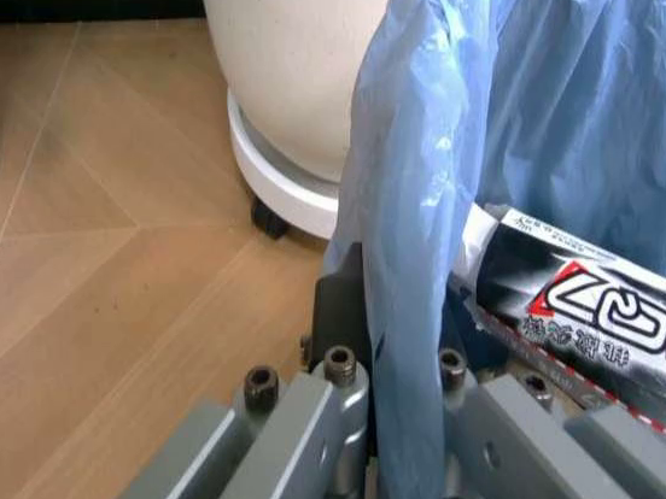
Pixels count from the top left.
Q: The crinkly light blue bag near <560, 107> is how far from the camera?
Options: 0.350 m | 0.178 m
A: 0.178 m
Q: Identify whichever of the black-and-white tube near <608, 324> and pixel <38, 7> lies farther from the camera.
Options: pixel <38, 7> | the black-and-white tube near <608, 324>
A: pixel <38, 7>
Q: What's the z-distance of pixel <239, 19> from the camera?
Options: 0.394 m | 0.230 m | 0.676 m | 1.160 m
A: 0.394 m
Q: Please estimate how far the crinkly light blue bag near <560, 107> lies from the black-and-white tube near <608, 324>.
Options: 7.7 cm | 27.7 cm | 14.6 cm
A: 7.7 cm
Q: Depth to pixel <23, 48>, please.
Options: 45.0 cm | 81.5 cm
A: 81.5 cm
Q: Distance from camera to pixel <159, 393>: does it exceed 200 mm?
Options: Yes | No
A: Yes
